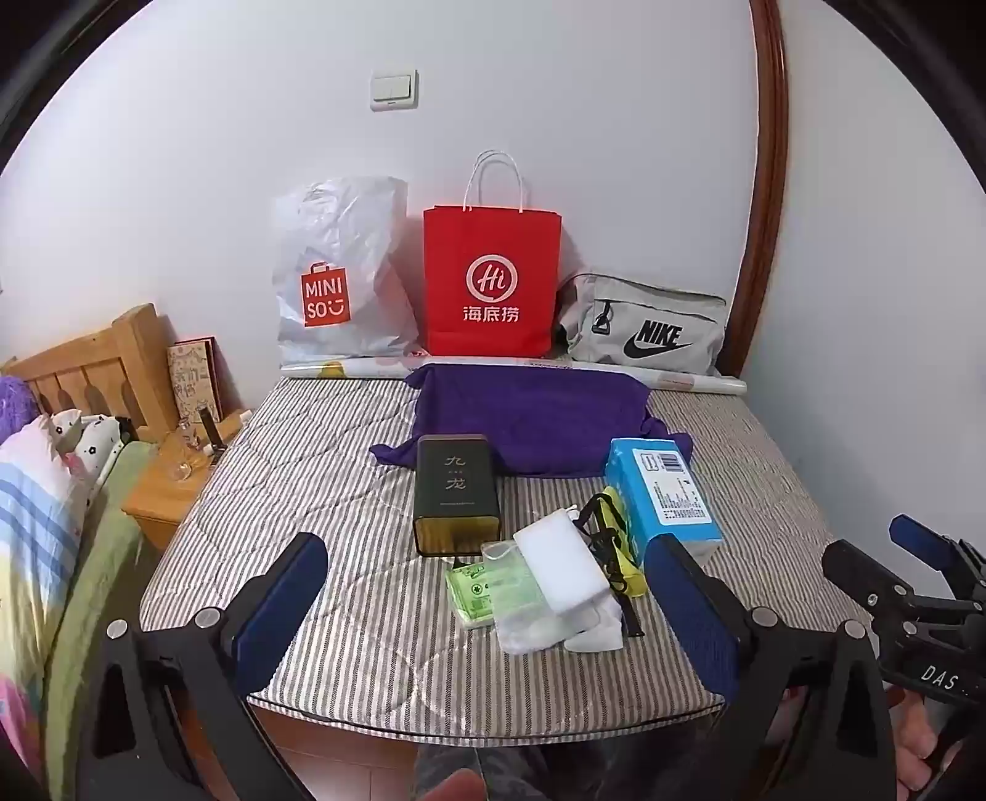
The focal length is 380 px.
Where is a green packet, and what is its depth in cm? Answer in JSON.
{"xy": [480, 593], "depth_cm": 30.4}
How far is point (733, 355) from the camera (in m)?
0.789
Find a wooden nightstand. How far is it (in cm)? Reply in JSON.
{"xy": [167, 481], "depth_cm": 60.9}
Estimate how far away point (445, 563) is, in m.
0.357
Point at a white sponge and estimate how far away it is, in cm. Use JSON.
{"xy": [561, 567], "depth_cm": 28.5}
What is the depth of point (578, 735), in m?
0.231
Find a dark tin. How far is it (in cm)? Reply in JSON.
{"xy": [456, 493], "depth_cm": 34.9}
